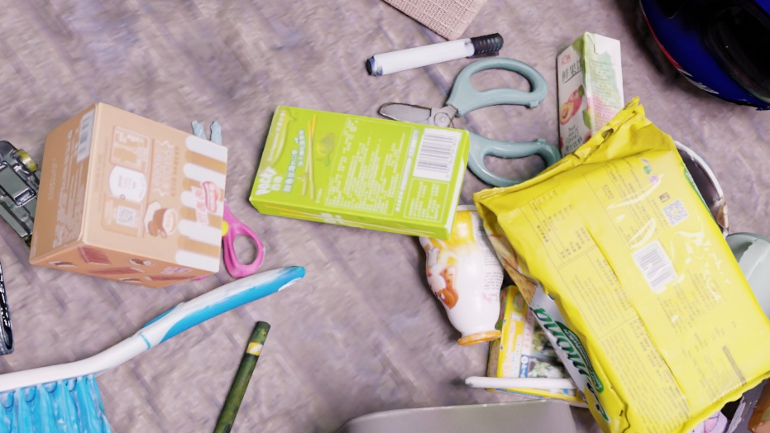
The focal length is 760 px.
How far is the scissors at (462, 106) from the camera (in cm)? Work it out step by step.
Edge pixels: (379, 109), (559, 158)
Real span across the view ≈ 16.6 cm
Apparent span = √((559 − 379)² + (158 − 109)²) = 187 px
Depth = focal length × real span / apparent span = 760 × 16.6 / 187 = 67.5 cm
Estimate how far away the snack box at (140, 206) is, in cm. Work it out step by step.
Edge pixels: (37, 195), (224, 195)
Real span across the view ≈ 12.6 cm
Apparent span = 224 − 37 = 187 px
Depth = focal length × real span / apparent span = 760 × 12.6 / 187 = 51.2 cm
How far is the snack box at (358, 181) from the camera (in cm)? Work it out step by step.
Edge pixels: (261, 156), (462, 184)
Real span across the view ≈ 15.8 cm
Apparent span = √((462 − 261)² + (184 − 156)²) = 203 px
Depth = focal length × real span / apparent span = 760 × 15.8 / 203 = 59.2 cm
